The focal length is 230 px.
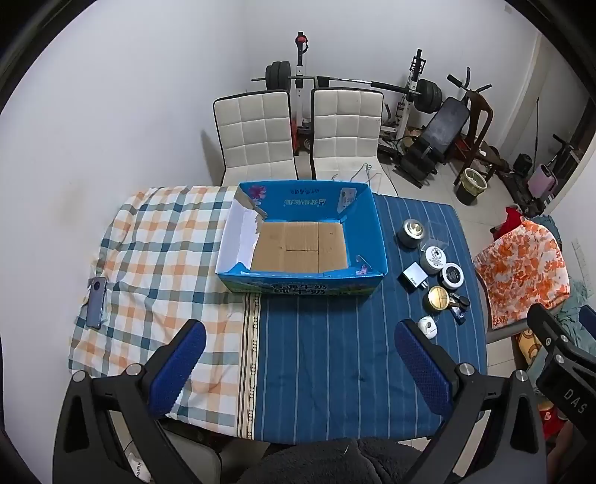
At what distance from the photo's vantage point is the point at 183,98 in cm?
85.7

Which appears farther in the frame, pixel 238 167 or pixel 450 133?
pixel 450 133

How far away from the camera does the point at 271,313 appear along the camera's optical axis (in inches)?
19.92

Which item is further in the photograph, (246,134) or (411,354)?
(246,134)

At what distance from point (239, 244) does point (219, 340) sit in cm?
23.8

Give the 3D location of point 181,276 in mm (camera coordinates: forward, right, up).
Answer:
(552, -314, -62)

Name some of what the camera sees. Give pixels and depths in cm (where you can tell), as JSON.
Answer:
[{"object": "phone", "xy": [96, 302]}, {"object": "empty blue cardboard box", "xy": [369, 223], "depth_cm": 51.6}]

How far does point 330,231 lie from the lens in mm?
606

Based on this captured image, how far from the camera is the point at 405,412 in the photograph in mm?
376

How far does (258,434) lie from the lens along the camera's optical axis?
1.197 feet

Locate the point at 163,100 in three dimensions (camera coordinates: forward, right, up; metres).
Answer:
(0.708, -0.603, 0.680)

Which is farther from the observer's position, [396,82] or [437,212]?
[396,82]

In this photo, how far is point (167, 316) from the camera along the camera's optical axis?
1.622 ft

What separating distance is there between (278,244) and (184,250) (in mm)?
271

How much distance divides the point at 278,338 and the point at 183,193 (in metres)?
0.57

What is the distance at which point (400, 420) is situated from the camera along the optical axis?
36.9cm

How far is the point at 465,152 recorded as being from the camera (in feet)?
5.27

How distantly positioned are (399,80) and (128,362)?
2.70 meters
